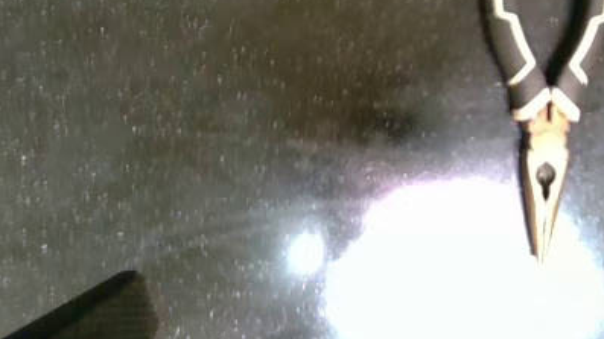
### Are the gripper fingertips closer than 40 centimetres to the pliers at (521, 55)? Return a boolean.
true

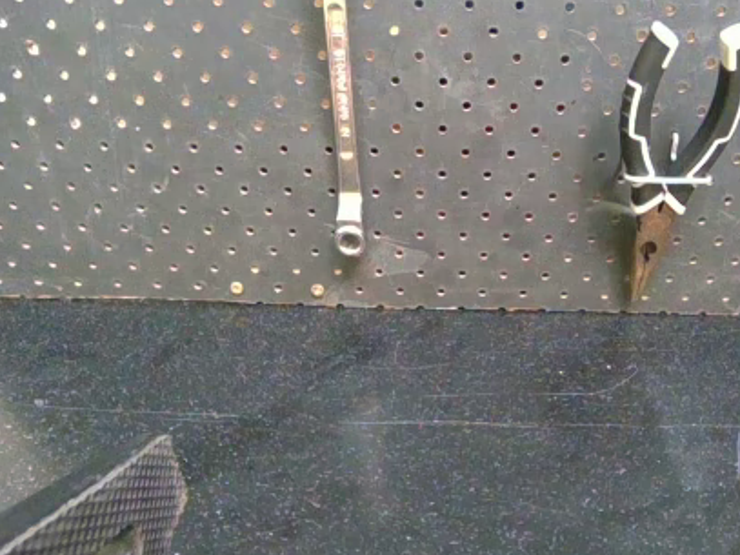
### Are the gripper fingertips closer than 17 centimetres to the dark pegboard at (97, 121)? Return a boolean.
false

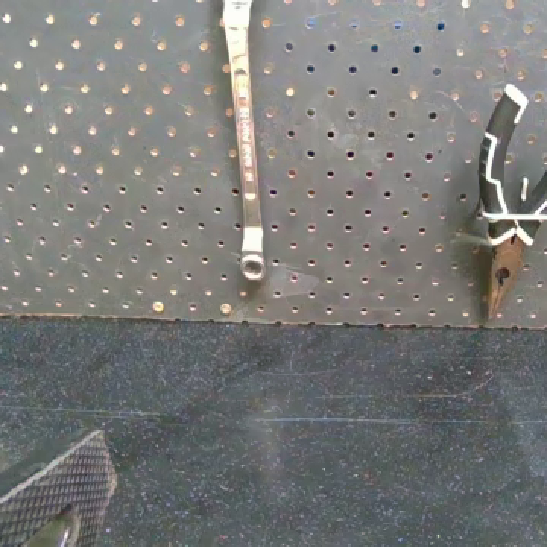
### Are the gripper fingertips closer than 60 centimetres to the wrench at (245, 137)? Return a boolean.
true

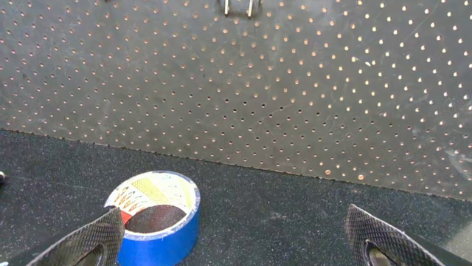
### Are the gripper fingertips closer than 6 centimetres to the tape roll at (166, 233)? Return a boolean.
false

